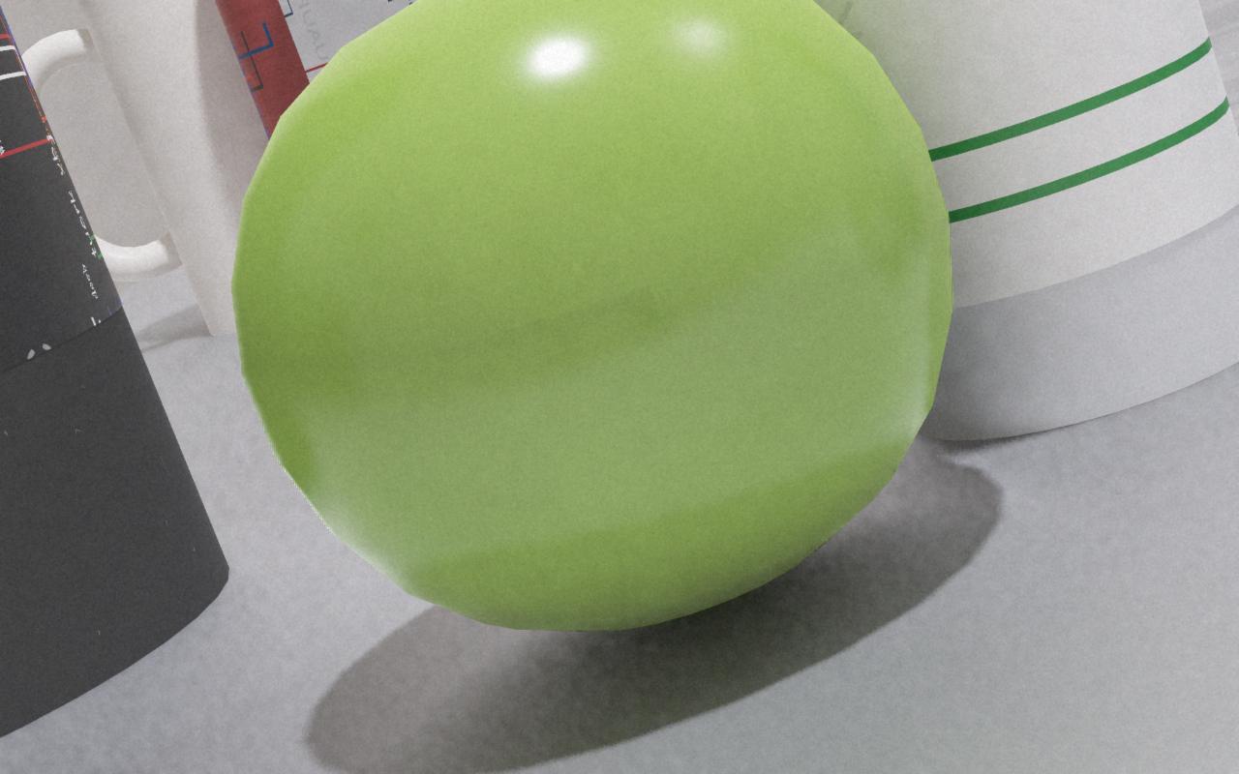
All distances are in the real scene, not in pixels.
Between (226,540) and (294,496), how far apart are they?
0.017 metres

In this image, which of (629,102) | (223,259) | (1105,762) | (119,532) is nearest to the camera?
(1105,762)

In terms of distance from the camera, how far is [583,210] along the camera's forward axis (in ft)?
0.562

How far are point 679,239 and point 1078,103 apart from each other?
0.061m

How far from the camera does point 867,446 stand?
18.6 centimetres

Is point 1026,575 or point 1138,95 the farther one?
point 1138,95

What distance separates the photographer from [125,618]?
262mm

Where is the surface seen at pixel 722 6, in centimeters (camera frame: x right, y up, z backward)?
(0.9, 3.3, -18.4)

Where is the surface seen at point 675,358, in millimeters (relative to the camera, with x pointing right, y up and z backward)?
(5, 2, -172)

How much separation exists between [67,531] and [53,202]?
0.044 metres

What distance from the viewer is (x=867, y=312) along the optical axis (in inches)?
7.11

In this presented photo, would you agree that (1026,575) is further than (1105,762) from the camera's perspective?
Yes

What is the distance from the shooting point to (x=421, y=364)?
0.175 metres

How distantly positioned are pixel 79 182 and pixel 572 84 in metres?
2.931

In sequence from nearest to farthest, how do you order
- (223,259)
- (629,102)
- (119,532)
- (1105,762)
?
(1105,762) → (629,102) → (119,532) → (223,259)

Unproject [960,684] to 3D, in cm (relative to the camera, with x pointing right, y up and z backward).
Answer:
(2.7, -2.3, -16.4)

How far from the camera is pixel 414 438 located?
17.8cm

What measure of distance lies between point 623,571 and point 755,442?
1.7 centimetres

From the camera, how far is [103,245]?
60.6cm

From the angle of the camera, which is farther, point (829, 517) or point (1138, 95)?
point (1138, 95)

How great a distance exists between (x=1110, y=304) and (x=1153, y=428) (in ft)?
0.048

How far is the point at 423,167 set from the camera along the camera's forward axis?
0.575ft

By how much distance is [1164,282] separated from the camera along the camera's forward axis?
21.7 centimetres
